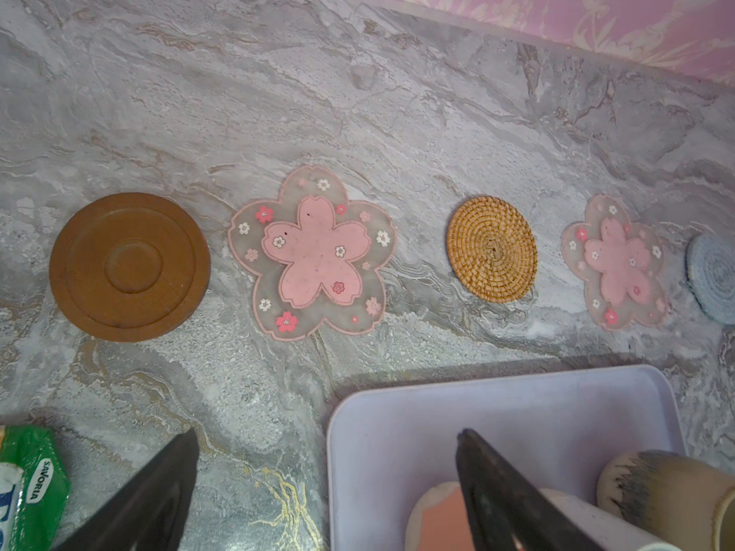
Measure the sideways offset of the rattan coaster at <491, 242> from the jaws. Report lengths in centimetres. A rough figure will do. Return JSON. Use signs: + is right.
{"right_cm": 17}
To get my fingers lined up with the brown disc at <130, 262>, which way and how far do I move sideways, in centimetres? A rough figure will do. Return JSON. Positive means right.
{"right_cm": -15}
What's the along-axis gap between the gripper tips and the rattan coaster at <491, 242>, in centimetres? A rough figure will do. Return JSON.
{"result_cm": 24}
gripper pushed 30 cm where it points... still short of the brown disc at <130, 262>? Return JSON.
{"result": false}
